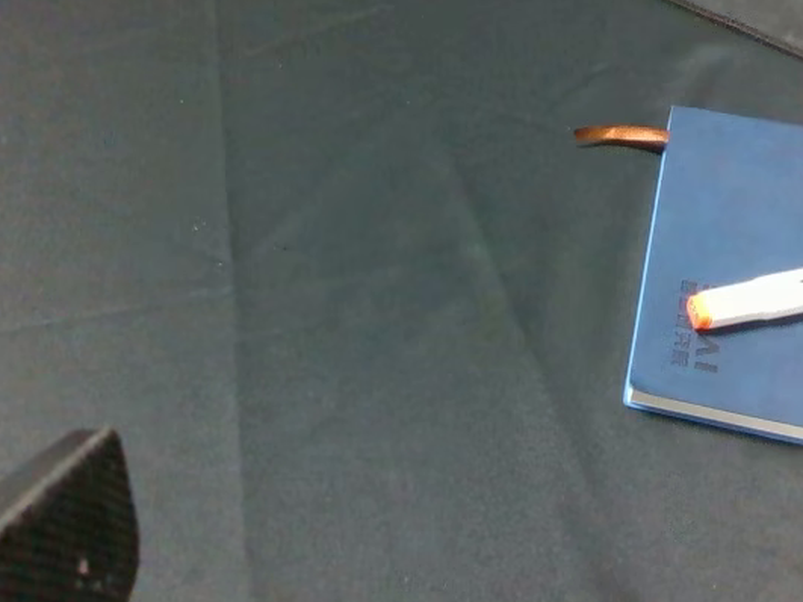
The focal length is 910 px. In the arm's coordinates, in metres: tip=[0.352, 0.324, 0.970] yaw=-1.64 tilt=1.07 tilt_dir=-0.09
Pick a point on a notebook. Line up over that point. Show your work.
Notebook: pixel (800, 223)
Spot straight below the gripper: below the picture
Gap right in the picture ≈ 0.144 m
Gap up in the picture ≈ 0.203 m
Picture right, in the arm's axes = (cos(yaw), sin(yaw)) = (cos(-1.64), sin(-1.64)) = (-0.069, -0.998)
Picture up, in the arm's axes = (-sin(yaw), cos(yaw)) = (0.998, -0.069)
Move = gap right × picture right + gap up × picture up = 0.144 × (-0.069, -0.998) + 0.203 × (0.998, -0.069) = (0.193, -0.158) m
Target = tip + move = (0.352, 0.324) + (0.193, -0.158) = (0.545, 0.166) m
Distance to move = √(0.193² + (-0.158)²) = 0.249 m
Lined up to begin with (within 0.02 m)? 0.249 ≥ 0.02, so no
